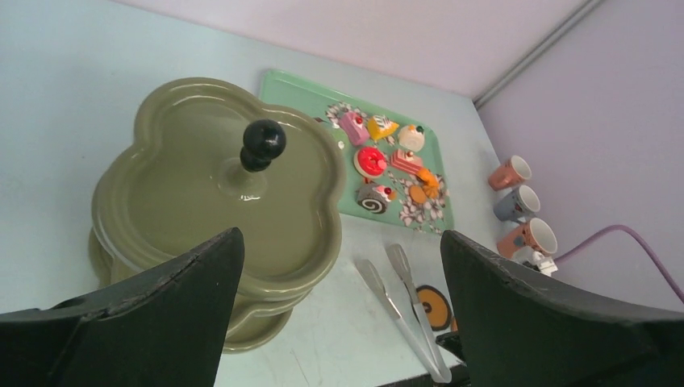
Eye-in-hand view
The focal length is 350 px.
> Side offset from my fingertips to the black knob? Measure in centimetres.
5.0 to the left
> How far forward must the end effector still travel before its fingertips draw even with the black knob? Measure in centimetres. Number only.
9.8
